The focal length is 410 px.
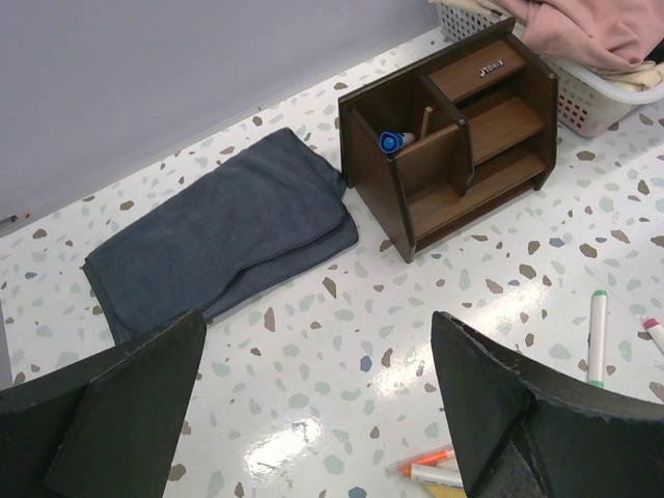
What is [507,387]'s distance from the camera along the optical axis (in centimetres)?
8.4

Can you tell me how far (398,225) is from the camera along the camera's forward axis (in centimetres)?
40.3

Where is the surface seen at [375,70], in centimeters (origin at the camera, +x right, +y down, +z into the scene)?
(5.3, -26.5, 58.5)

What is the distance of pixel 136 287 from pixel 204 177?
158 millimetres

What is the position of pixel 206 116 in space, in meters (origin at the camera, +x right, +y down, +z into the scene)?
(-0.190, -0.195, 0.580)

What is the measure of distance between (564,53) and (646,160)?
184 mm

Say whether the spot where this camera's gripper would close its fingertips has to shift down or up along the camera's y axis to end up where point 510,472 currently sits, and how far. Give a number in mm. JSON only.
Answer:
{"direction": "down", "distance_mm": 21}

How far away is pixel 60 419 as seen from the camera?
0.227 ft

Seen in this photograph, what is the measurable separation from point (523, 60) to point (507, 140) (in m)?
0.08

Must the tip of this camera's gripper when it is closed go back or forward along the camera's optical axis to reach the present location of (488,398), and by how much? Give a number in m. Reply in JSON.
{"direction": "back", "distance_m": 0.054}

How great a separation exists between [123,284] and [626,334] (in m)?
0.53

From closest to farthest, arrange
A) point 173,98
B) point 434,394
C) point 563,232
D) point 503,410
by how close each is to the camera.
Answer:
point 503,410 < point 434,394 < point 563,232 < point 173,98

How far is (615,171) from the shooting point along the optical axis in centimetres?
47.1

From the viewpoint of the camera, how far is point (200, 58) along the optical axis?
1.678 feet

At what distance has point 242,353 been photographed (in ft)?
1.38

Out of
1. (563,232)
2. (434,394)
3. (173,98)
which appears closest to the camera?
(434,394)

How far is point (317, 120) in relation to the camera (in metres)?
0.55

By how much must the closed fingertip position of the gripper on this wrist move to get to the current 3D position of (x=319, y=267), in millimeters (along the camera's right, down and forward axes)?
(-14, -8, 307)

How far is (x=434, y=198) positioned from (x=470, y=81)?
118 millimetres

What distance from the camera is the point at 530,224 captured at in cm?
45.3

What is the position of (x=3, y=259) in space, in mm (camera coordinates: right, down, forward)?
(-422, 10, 504)

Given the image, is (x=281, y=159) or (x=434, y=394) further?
(x=281, y=159)

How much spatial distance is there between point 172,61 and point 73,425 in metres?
0.53

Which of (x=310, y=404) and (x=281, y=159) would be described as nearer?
(x=310, y=404)

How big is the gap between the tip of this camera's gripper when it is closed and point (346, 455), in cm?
27.5

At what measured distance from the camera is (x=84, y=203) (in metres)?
0.53

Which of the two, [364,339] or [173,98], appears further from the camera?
[173,98]
